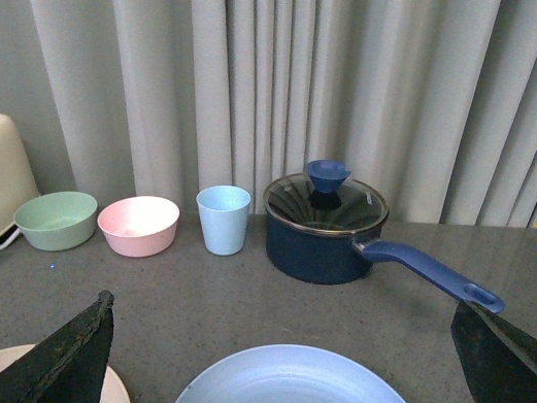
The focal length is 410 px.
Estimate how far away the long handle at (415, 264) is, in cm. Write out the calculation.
Real span: about 16.6 cm
Opposite edges: (365, 242), (504, 304)
Apparent span = sqrt((504 - 365)^2 + (304 - 242)^2) = 152 px
Depth = focal length * real span / apparent span = 410 * 16.6 / 152 = 44.8 cm
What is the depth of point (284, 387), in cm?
39.8
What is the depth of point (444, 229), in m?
0.680
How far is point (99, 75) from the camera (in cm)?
63.4
